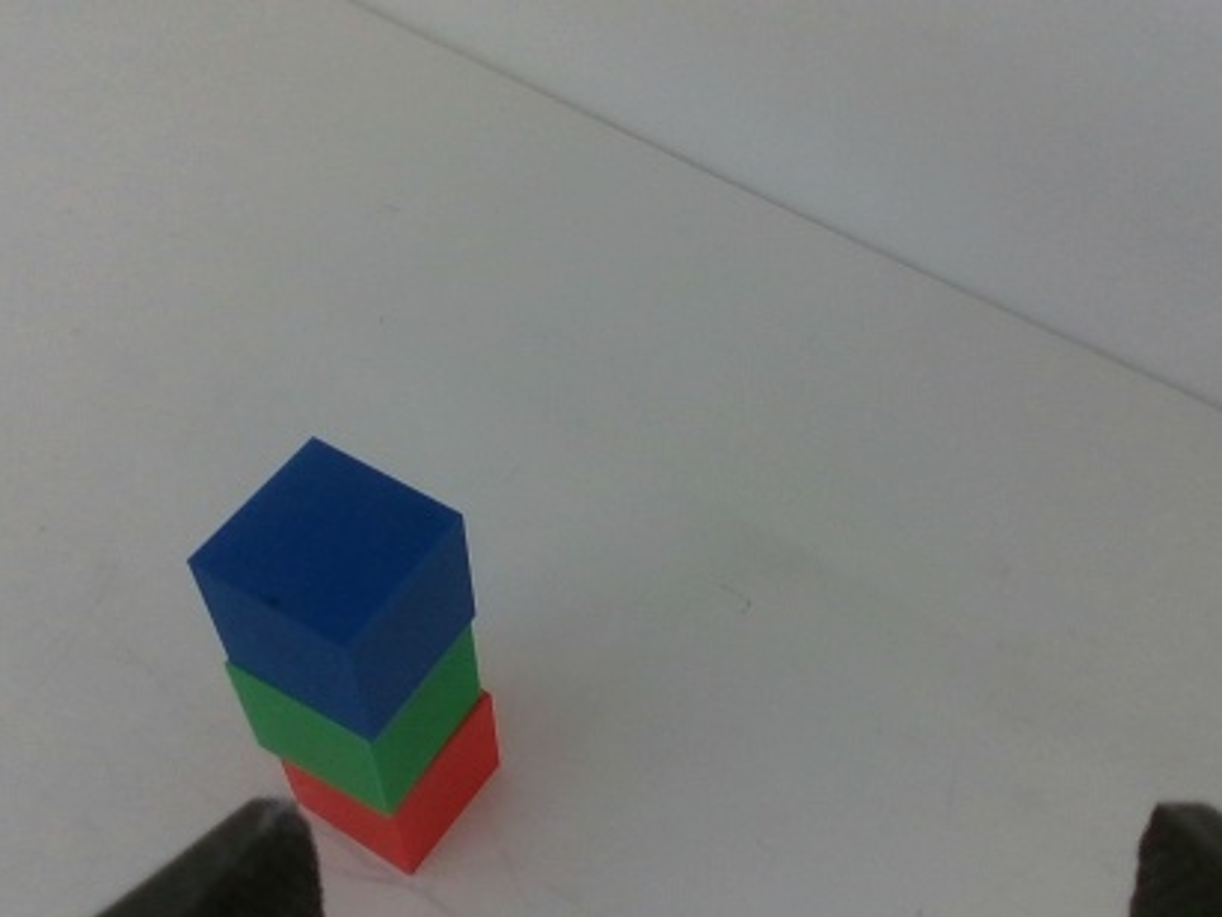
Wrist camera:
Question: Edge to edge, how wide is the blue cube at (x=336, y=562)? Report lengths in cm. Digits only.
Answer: 6.7

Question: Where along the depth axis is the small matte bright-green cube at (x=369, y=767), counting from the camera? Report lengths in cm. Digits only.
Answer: 38.9

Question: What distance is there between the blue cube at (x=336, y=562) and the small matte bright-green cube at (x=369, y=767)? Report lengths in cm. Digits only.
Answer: 7.1

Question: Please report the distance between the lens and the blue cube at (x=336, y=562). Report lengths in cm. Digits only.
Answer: 35.0

